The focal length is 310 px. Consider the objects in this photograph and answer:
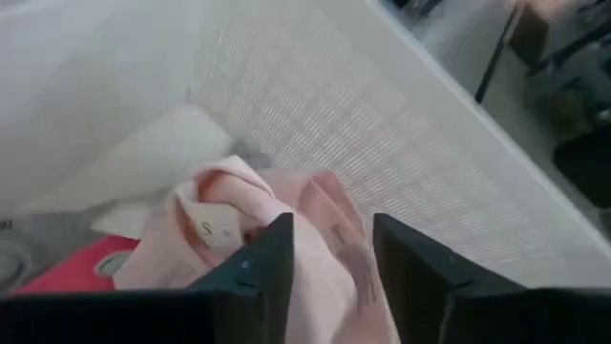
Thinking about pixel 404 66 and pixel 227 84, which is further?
pixel 227 84

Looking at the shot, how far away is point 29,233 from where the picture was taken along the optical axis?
242 mm

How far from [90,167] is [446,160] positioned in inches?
11.92

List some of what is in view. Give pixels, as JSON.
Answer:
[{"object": "pale pink soft garment", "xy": [310, 263]}]

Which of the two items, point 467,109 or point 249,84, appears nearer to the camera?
point 467,109

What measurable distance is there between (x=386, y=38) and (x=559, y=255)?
0.193 meters

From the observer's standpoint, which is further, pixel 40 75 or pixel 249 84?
pixel 249 84

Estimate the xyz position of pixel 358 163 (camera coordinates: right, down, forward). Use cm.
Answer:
(4.1, -0.8, 26.6)

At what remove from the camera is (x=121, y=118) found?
10.62 inches

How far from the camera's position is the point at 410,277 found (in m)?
0.076

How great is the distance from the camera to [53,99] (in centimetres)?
19.7

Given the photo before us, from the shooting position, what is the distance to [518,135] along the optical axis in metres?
2.517

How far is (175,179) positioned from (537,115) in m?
3.338

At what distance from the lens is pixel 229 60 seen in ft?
0.890

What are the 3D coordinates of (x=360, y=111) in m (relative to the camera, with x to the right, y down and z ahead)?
(0.037, -0.046, 0.231)

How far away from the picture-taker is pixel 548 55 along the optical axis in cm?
292.2

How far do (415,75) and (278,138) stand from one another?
15.2 centimetres

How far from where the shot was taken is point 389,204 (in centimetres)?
27.4
